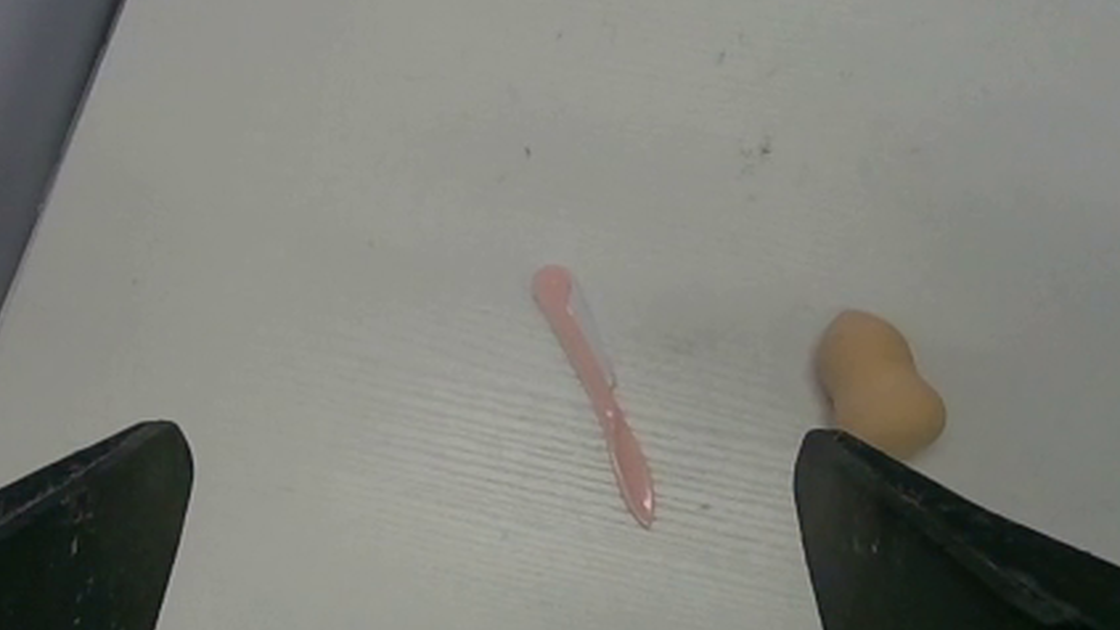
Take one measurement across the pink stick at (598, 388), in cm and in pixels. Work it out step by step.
Actual size ~ 10.3 cm
Edges: (545, 269), (655, 515)
Size in the image = sqrt((655 - 545)**2 + (515 - 269)**2) = 269 px
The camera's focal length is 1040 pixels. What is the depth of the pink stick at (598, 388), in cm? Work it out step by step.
Depth = focal length * actual size / size in the image = 1040 * 10.3 / 269 = 39.8 cm
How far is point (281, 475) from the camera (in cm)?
39.3
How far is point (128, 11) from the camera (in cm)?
45.5
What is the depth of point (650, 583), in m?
0.372
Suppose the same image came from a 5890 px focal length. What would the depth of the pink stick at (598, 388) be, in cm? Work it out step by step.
Depth = focal length * actual size / size in the image = 5890 * 10.3 / 269 = 225.5 cm
